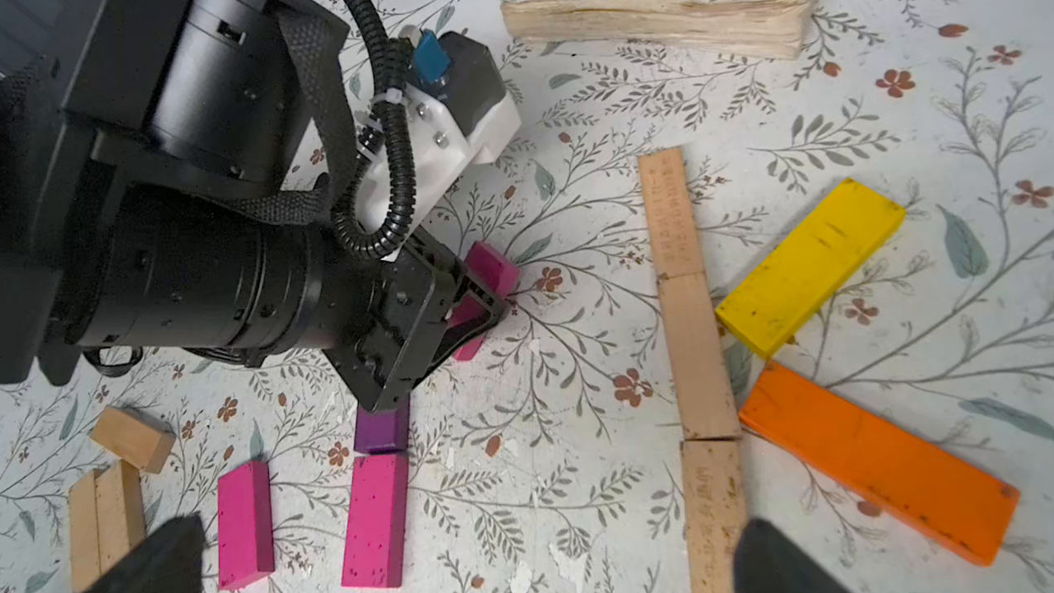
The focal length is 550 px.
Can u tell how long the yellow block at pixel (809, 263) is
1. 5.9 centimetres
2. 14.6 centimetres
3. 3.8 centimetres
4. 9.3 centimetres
4
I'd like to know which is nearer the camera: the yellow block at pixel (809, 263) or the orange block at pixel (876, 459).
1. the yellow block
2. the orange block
2
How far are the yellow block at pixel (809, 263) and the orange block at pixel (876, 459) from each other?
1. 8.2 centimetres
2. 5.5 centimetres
1
